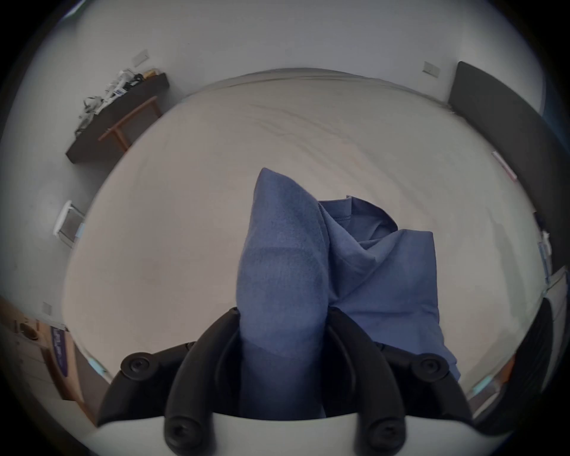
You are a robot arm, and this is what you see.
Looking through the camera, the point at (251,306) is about 7.8 cm away.
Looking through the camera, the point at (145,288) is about 16.9 cm away.
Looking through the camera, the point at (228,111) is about 42.6 cm away.
